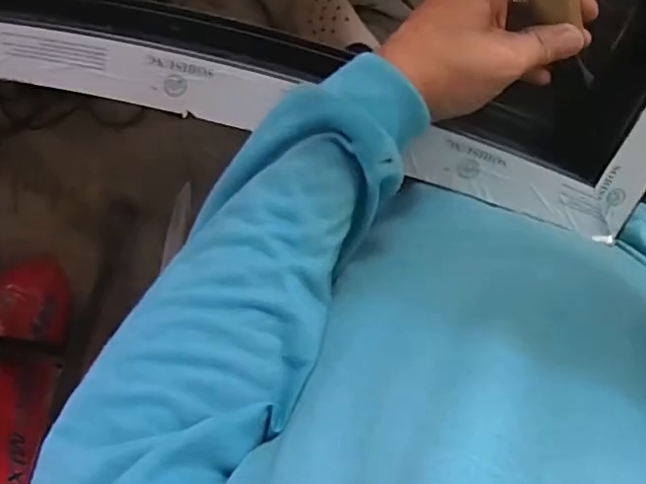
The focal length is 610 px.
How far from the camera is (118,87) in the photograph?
1.190 ft

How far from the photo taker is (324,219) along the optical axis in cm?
28.4

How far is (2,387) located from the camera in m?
1.207

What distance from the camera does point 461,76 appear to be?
290 millimetres

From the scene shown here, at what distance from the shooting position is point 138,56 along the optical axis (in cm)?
35.8

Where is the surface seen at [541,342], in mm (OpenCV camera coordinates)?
(88, 40, 232)

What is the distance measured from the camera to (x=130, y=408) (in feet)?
0.835

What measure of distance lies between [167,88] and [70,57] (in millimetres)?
75

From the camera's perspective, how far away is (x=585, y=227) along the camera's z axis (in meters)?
0.411

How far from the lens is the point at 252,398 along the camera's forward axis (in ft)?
0.890

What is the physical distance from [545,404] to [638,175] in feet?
0.823

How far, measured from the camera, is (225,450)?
0.857 feet

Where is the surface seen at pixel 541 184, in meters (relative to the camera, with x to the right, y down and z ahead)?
(0.148, -0.042, 0.397)

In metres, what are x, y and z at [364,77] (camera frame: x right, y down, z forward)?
(0.018, -0.083, 0.297)
